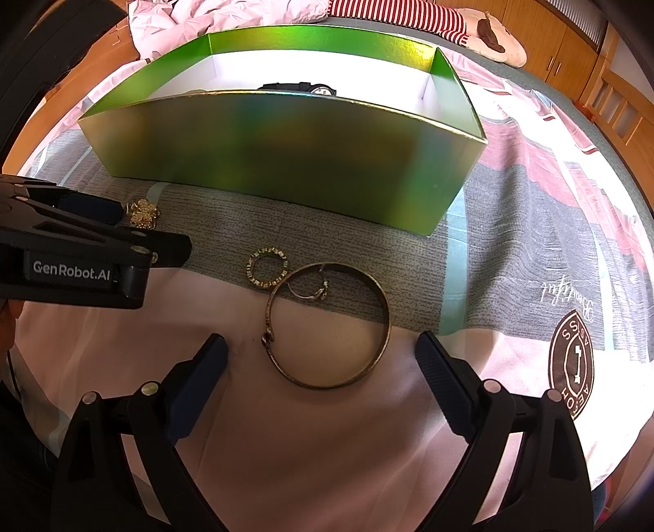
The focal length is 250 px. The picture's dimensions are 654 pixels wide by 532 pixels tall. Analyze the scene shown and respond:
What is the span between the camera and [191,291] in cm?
12.1

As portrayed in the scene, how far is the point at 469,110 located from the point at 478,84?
0.378 m

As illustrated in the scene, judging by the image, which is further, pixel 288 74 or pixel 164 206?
pixel 288 74

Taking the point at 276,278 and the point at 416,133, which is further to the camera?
the point at 276,278

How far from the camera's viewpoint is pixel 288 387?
10.3 centimetres

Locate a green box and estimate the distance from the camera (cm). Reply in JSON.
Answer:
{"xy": [286, 164], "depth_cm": 11.8}

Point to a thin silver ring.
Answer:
(309, 289)

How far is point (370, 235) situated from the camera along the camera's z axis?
0.138m

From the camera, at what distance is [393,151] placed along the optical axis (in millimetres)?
95

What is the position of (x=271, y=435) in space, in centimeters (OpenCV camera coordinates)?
(-2.3, 7.5, 9.2)

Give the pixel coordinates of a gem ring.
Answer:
[268,272]

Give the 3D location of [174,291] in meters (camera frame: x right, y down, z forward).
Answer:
(-0.081, 0.013, 0.120)

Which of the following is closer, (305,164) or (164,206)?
(305,164)

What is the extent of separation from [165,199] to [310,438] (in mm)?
171

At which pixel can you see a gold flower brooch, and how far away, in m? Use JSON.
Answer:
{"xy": [143, 213], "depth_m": 0.131}

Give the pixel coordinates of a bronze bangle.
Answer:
[327, 327]

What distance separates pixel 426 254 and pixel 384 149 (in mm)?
66

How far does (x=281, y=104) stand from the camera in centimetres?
8.7

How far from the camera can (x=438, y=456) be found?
0.086 metres

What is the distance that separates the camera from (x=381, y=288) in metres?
0.122

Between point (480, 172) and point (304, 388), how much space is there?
8.19 inches

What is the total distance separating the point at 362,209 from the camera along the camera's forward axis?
0.442 feet
